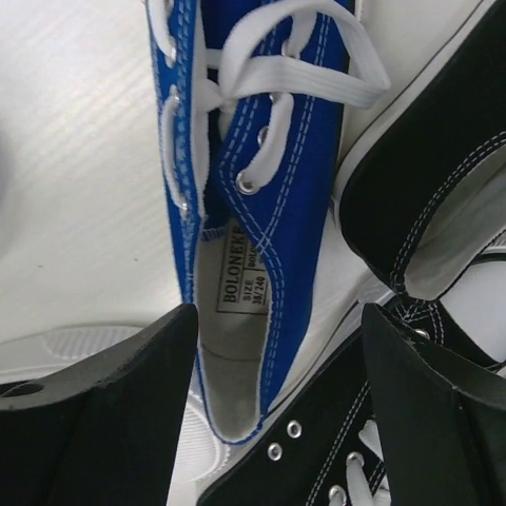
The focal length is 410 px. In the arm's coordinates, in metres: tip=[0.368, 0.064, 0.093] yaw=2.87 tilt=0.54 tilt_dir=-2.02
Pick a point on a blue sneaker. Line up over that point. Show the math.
Blue sneaker: at (254, 84)
Spot straight below the gripper: (274, 294)
Offset right in the picture ~ -0.008 m
Offset up in the picture ~ 0.076 m
Picture right, in the arm's axes = (cos(yaw), sin(yaw)) = (cos(2.87), sin(2.87)) = (-0.963, 0.268)
Picture up, in the arm's axes = (-sin(yaw), cos(yaw)) = (-0.268, -0.963)
Move = offset right * picture right + offset up * picture up = -0.008 * (-0.963, 0.268) + 0.076 * (-0.268, -0.963) = (-0.013, -0.075) m
Target = tip + move = (0.368, 0.064) + (-0.013, -0.075) = (0.355, -0.011) m
Distance to move = sqrt((-0.013)**2 + (-0.075)**2) = 0.076 m
Lined up to begin with (within 0.02 m)? 0.076 >= 0.02, so no
